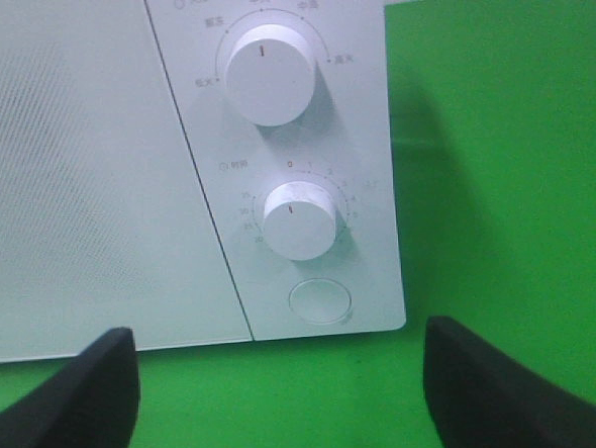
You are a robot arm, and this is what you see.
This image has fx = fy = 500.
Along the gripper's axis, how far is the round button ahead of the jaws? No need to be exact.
152 mm

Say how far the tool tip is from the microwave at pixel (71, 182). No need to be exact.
171 mm

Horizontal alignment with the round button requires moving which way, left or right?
Right

